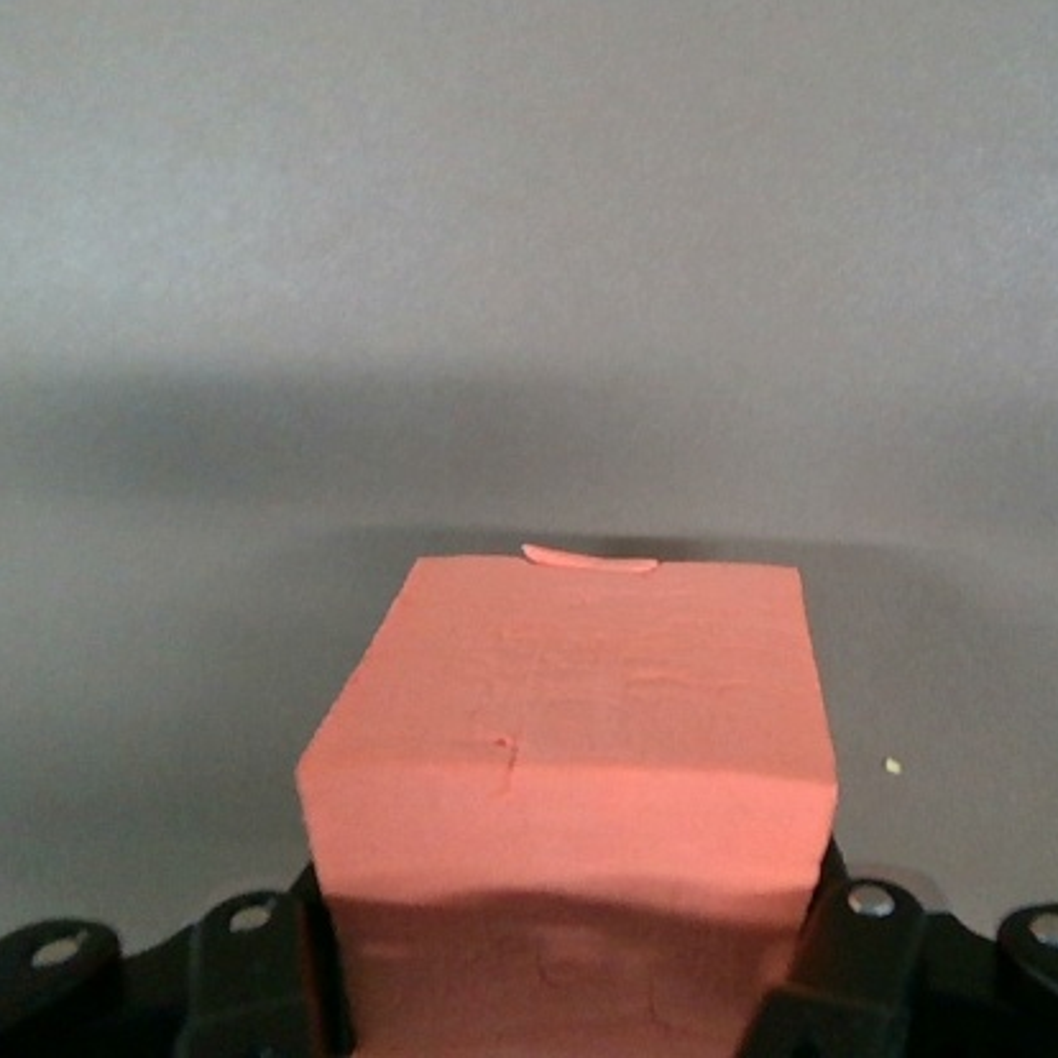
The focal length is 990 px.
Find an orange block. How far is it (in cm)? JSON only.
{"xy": [566, 778], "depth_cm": 11.7}
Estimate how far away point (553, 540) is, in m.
0.217
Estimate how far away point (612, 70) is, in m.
0.204
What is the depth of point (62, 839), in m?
0.240
